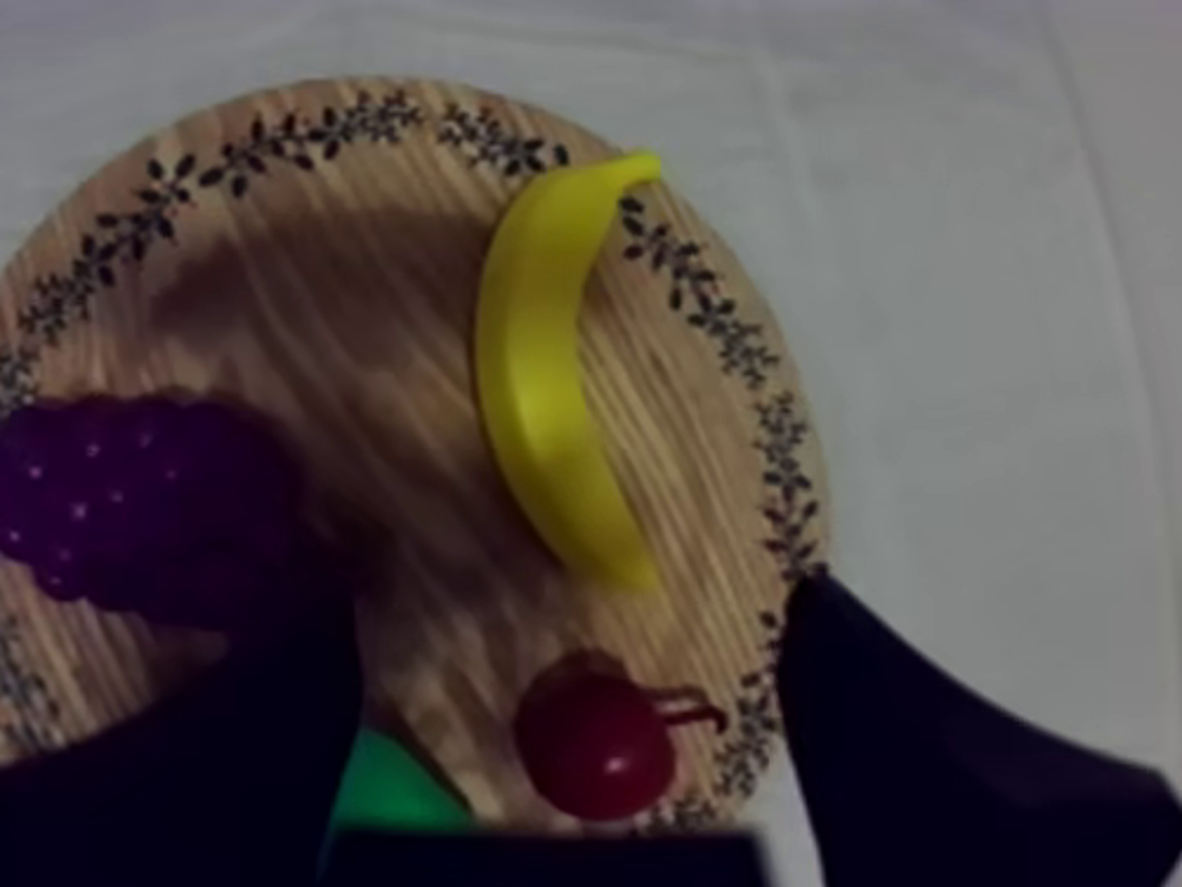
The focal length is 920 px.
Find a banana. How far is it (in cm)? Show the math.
Pixel: (543, 435)
Endpoints: (565, 562), (567, 168)
Size in pixels = sqrt((567 - 565)**2 + (562 - 168)**2) = 394 px
Physical size ~ 12.6 cm
Depth = focal length * physical size / size in pixels = 920 * 12.6 / 394 = 29.4 cm
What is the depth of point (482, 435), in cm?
29.6
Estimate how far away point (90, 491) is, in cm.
21.3
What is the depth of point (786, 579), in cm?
32.2
